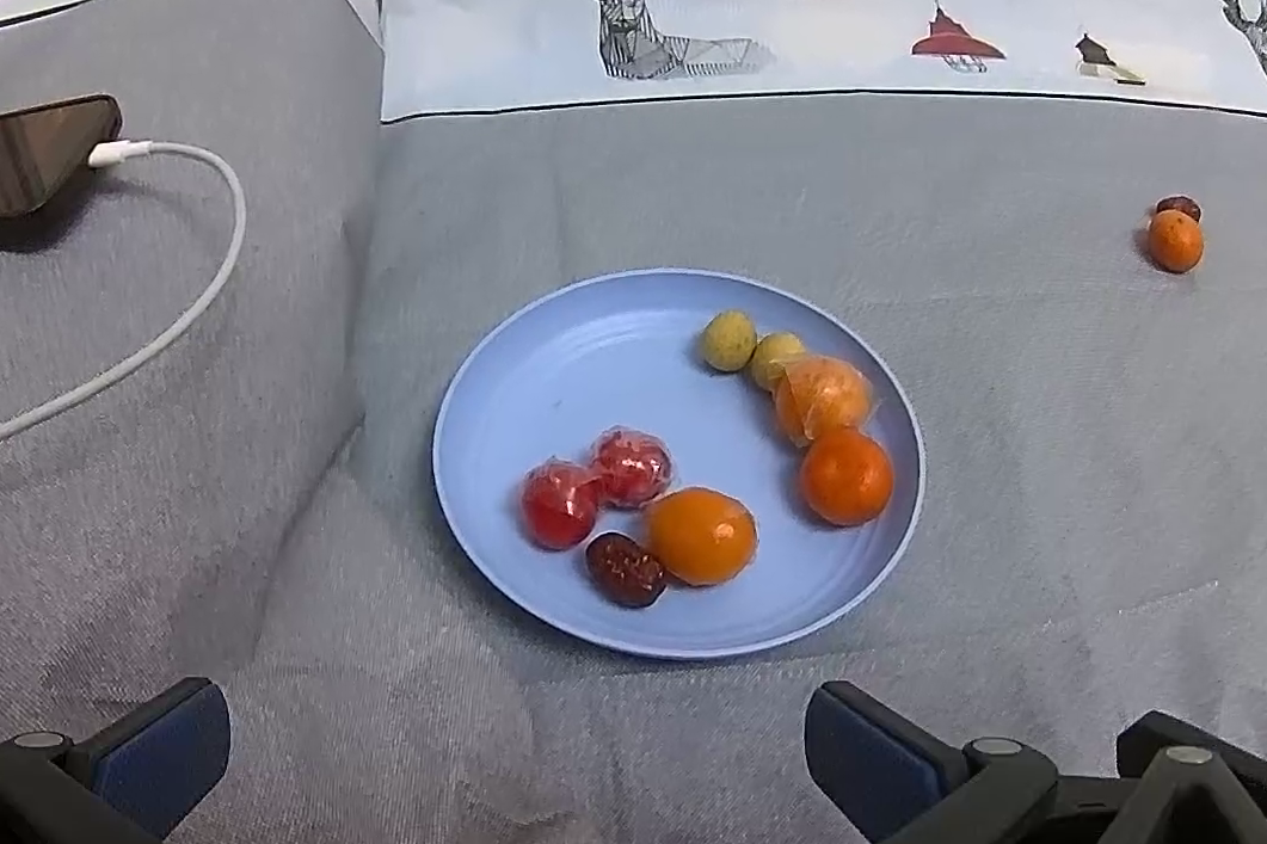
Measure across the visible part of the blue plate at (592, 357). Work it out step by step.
Real span ≈ 20.0 cm
Edge pixels: (432, 464), (923, 464)
Span in the image = 923 − 432 = 491 px
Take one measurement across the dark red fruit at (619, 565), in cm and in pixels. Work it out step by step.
Real span ≈ 3.2 cm
Edge pixels: (594, 540), (654, 600)
Span in the image = √((654 − 594)² + (600 − 540)²) = 85 px
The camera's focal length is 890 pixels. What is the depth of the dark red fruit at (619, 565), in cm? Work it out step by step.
Depth = focal length × real span ÷ span in the image = 890 × 3.2 ÷ 85 = 33.5 cm
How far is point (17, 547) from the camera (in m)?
0.21
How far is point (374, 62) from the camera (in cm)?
48.1
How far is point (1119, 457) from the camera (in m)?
0.35
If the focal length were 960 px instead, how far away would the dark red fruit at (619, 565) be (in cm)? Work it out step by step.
Depth = focal length × real span ÷ span in the image = 960 × 3.2 ÷ 85 = 36.1 cm
